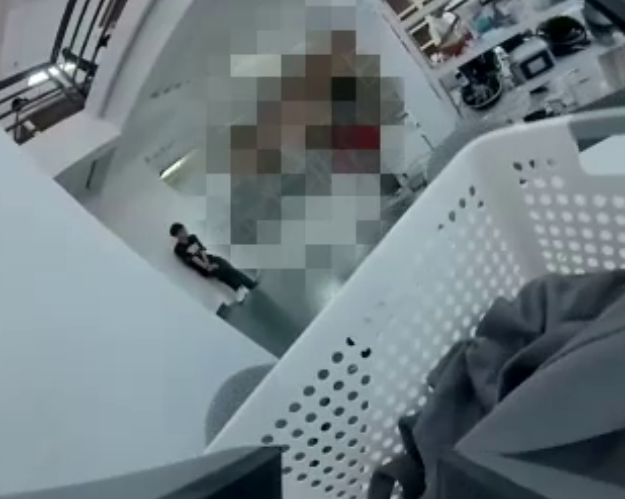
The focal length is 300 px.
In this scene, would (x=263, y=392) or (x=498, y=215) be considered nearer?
(x=263, y=392)

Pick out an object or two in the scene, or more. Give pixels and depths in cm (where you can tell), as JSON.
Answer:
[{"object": "basket wall", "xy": [379, 376], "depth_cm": 22.7}, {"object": "grey garment", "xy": [621, 376]}]

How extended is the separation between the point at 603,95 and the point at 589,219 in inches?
114.49

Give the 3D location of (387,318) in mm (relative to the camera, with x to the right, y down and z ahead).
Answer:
(57, 53, 226)

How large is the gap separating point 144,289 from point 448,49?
8.394 ft

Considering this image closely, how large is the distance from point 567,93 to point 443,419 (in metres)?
2.958

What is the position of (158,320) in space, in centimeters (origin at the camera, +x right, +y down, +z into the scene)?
(-59.4, 25.4, 111.1)

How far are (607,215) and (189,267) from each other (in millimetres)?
4776

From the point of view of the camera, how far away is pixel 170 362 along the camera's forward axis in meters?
1.036

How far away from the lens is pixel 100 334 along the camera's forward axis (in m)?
0.914

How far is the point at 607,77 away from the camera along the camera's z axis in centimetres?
166.4

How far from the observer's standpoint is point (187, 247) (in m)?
4.410

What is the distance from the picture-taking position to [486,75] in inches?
79.60

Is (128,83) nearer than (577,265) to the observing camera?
No

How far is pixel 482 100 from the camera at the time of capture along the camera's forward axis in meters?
1.958

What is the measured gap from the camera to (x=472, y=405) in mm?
184

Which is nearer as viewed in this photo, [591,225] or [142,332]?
[591,225]

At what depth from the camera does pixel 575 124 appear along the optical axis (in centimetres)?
15.4
